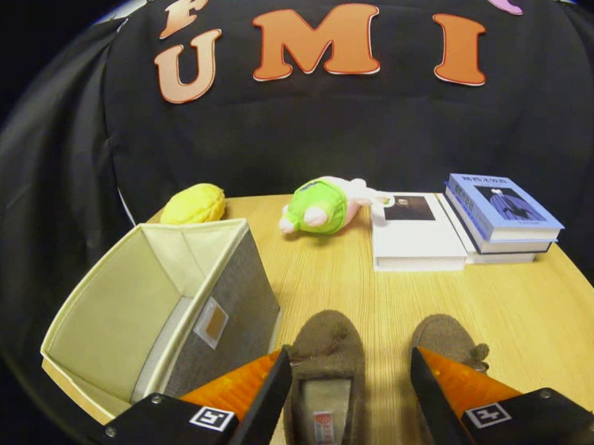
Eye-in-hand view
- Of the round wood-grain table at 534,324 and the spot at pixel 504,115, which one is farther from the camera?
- The spot at pixel 504,115.
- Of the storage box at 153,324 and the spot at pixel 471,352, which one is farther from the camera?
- The storage box at 153,324.
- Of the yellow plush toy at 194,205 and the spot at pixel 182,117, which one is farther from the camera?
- The spot at pixel 182,117.
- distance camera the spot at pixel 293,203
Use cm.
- About 49.1 cm.
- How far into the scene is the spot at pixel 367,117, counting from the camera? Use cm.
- About 63.6 cm.
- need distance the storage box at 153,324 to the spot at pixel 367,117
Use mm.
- About 715 mm.
